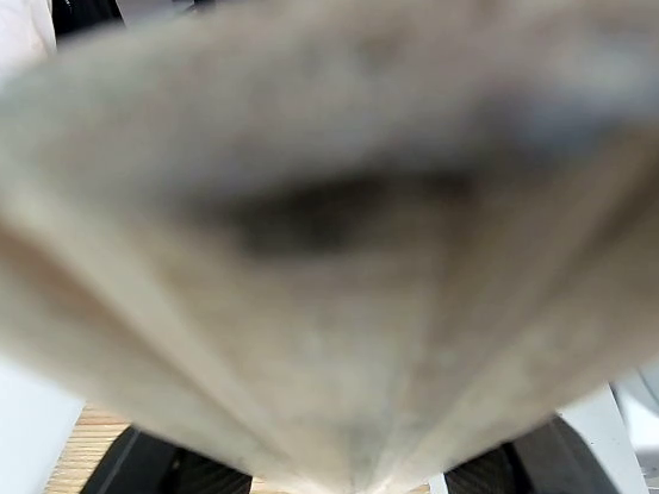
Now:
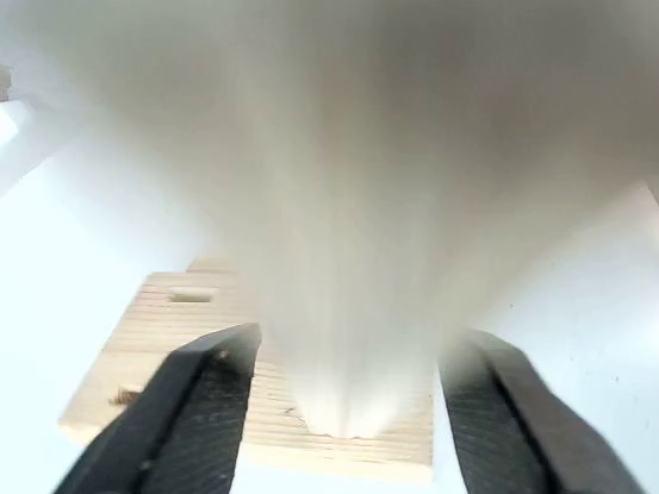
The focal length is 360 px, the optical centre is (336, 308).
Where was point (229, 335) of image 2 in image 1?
moved
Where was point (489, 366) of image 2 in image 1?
on the gripper
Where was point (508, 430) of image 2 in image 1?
on the gripper
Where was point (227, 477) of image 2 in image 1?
on the gripper
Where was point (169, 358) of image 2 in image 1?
on the gripper
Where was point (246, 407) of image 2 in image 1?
on the gripper
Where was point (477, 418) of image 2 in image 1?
on the gripper
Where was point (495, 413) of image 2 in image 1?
on the gripper
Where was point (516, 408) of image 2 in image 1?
on the gripper
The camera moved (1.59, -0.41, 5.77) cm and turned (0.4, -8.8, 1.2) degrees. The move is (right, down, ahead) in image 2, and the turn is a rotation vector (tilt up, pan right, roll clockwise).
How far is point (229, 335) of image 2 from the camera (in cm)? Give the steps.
Same point in image 1: it moved, so can't triangulate
Estimated depth ~ 8.7 cm
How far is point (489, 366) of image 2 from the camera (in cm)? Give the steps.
Same point in image 1: it moves with the camera, so can't triangulate
Estimated depth ~ 7.2 cm
